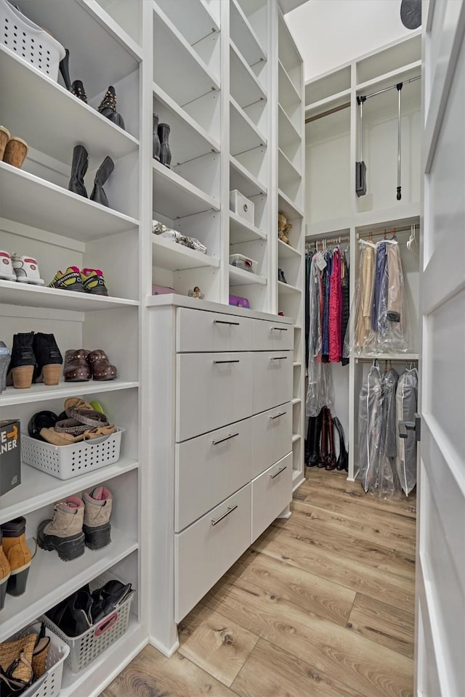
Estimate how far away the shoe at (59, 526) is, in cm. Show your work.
Edges: (69, 497), (69, 561)
Physical size across the line of sight ≈ 20.7 cm
Apparent size = 561 − 497 = 64 px
Focal length ≈ 330 px
Distance from the camera = focal length × physical size ÷ apparent size = 330 × 20.7 ÷ 64 = 106.7 cm
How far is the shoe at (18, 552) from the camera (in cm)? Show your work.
Edges: (15, 519), (22, 595)
Physical size across the line of sight ≈ 20.8 cm
Apparent size = √((22 − 15)² + (595 − 519)²) = 76 px
Distance from the camera = focal length × physical size ÷ apparent size = 330 × 20.8 ÷ 76 = 90.3 cm
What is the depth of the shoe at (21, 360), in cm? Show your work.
Edges: (27, 332), (19, 389)
Physical size across the line of sight ≈ 16.5 cm
Apparent size = √((27 − 19)² + (389 − 332)²) = 58 px
Distance from the camera = focal length × physical size ÷ apparent size = 330 × 16.5 ÷ 58 = 93.9 cm
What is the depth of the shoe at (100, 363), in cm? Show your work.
Edges: (101, 349), (101, 381)
Physical size across the line of sight ≈ 11.2 cm
Apparent size = 381 − 349 = 32 px
Distance from the camera = focal length × physical size ÷ apparent size = 330 × 11.2 ÷ 32 = 115.5 cm
